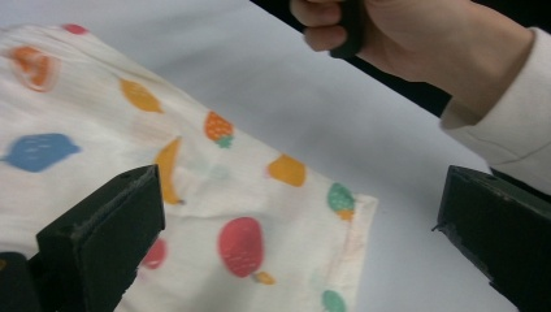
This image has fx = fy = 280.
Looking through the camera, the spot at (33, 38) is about 16.9 cm away.
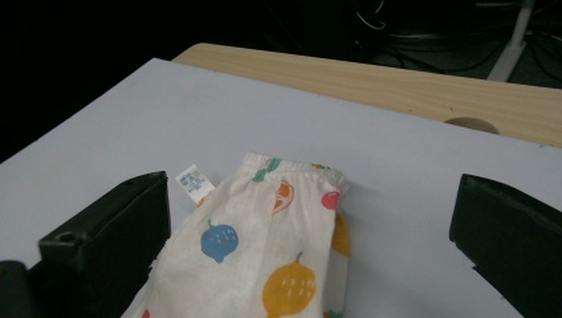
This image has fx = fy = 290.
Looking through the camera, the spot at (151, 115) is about 41.8 cm away.
